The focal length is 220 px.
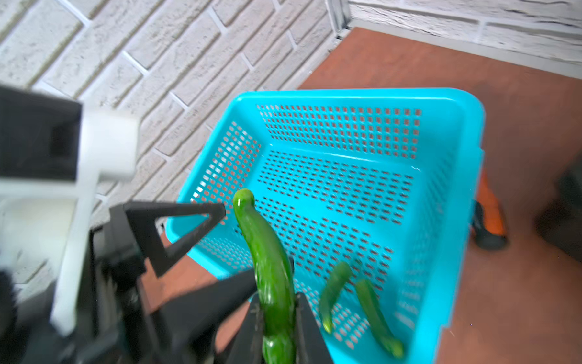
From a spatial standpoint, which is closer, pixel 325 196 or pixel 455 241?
pixel 455 241

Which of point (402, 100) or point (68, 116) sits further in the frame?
point (402, 100)

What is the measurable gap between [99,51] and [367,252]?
50.5 centimetres

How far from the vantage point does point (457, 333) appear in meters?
0.228

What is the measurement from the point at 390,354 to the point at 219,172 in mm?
337

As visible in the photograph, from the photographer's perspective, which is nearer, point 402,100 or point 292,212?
point 402,100

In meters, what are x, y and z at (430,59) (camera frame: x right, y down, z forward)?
(0.236, -0.193, 0.379)

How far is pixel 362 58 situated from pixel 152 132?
45.9 centimetres

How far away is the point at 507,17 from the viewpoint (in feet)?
0.931

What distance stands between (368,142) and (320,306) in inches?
8.43

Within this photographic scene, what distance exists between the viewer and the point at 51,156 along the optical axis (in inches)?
3.14

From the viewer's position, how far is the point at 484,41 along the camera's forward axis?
31.8cm

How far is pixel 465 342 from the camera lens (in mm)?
223

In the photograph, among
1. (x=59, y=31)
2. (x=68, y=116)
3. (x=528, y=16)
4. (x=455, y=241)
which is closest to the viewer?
(x=68, y=116)

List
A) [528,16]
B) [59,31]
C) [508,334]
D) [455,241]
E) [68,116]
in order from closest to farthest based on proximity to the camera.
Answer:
[68,116] → [455,241] → [508,334] → [528,16] → [59,31]

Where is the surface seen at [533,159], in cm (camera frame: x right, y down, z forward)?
(27.8, -2.4, 26.0)

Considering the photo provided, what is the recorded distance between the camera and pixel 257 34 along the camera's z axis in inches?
19.17

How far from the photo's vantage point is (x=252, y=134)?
1.399 ft

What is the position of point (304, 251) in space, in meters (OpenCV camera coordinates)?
(0.019, 0.098, 0.331)

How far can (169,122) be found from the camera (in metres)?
0.469

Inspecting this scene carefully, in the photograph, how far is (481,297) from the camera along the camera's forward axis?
9.09 inches

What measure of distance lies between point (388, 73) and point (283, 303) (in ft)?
1.416

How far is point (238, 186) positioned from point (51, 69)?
1.085ft
